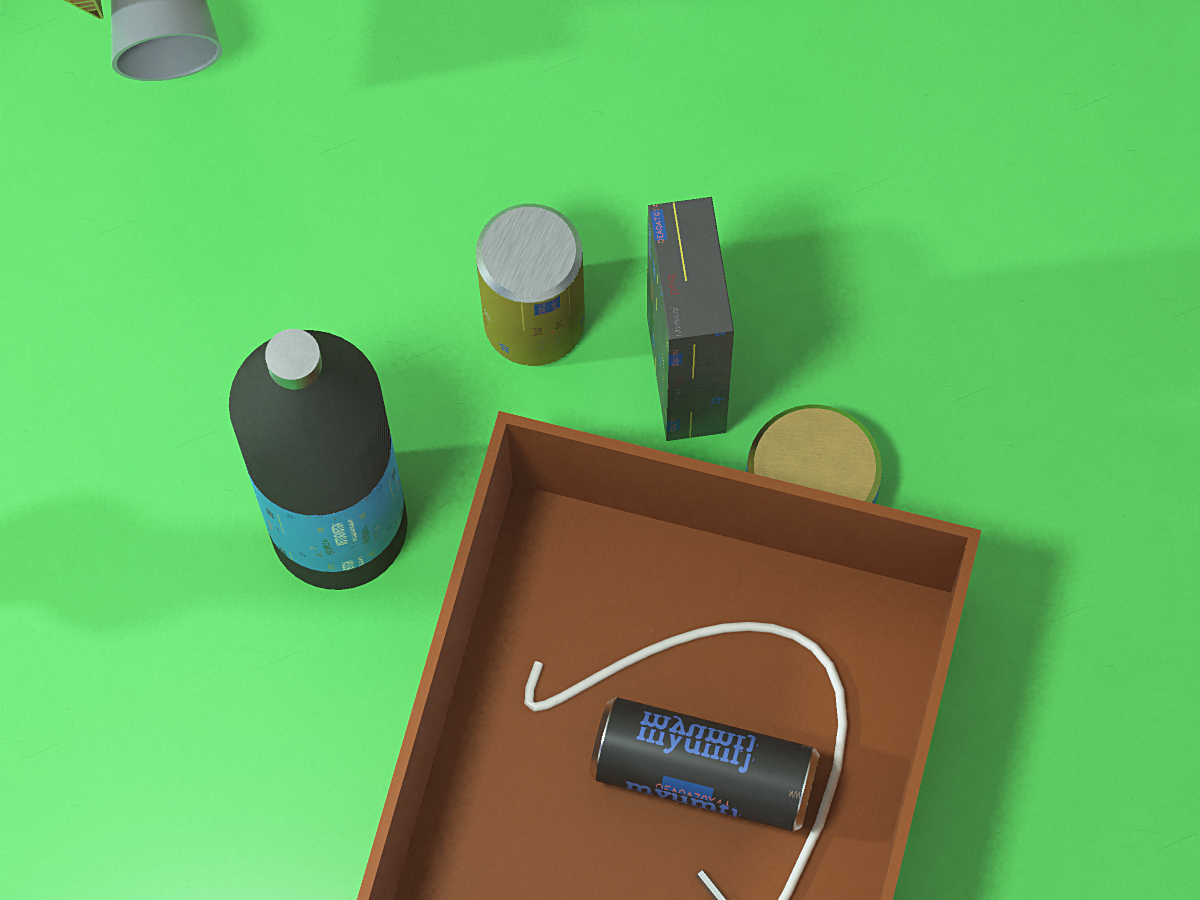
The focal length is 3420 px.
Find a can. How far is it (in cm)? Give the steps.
Location: (704, 764)
Endpoints: (596, 736), (810, 791)
Apparent span = sqrt((810 - 596)**2 + (791 - 736)**2) = 221 px
Physical span ~ 13.4 cm
Depth = focal length * physical span / apparent span = 3420 * 13.4 / 221 = 207.4 cm
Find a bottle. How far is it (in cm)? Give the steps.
Location: (320, 457)
Endpoints: (251, 481), (390, 435)
Apparent span = sqrt((390 - 251)**2 + (481 - 435)**2) = 146 px
Physical span ~ 8.6 cm
Depth = focal length * physical span / apparent span = 3420 * 8.6 / 146 = 201.5 cm
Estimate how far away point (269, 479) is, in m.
1.976
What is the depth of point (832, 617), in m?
2.156
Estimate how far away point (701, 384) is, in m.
2.104
